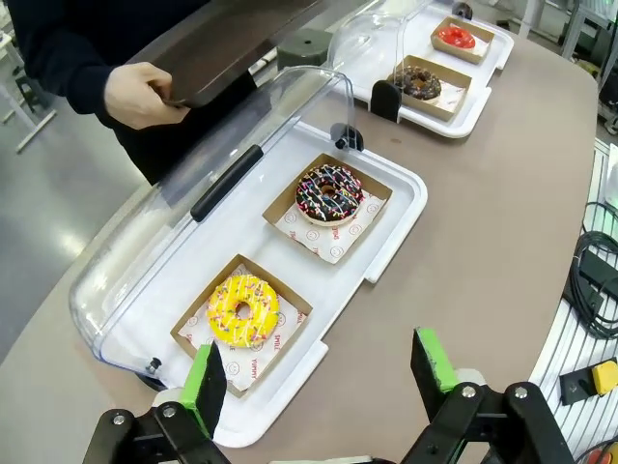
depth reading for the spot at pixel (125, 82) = 33.0cm.
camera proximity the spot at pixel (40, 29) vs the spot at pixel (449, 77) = The spot at pixel (40, 29).
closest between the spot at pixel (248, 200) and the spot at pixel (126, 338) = The spot at pixel (126, 338).
